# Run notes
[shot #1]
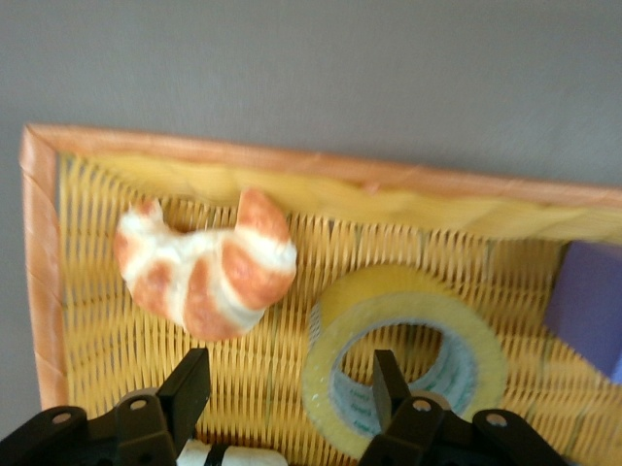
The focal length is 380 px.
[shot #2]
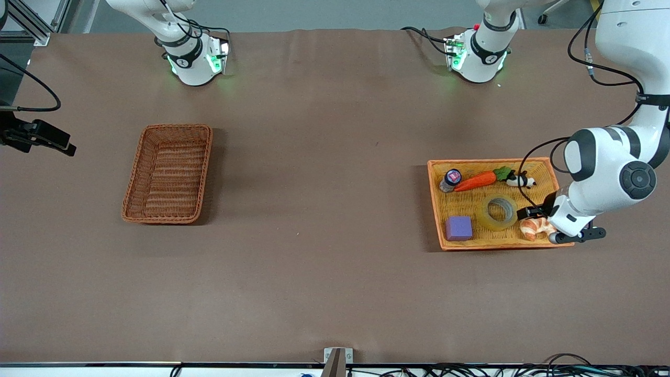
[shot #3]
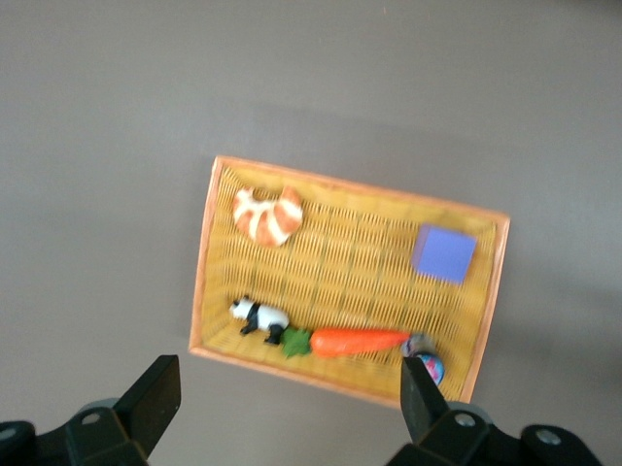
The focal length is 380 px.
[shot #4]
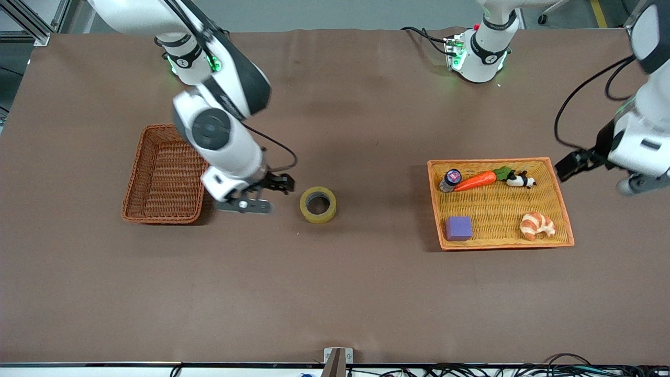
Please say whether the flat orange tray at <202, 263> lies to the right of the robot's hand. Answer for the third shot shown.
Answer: No
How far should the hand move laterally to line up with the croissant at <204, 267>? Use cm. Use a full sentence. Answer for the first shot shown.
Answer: Relative to the jaws, the side-to-side position of the croissant at <204, 267> is 4.8 centimetres left.
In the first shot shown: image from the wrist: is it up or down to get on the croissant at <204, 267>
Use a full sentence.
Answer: In the camera picture, the vertical way to aim at the croissant at <204, 267> is up.
